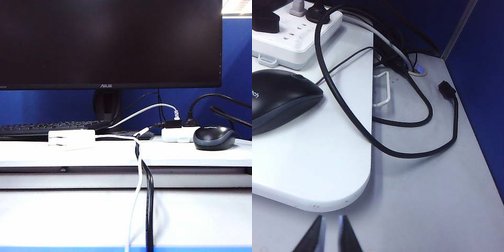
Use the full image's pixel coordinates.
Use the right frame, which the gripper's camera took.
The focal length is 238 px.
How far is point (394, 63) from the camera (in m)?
0.494
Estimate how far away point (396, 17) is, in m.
0.552
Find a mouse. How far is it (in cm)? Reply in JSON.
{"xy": [268, 101], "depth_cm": 21.6}
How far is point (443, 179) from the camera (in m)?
0.314
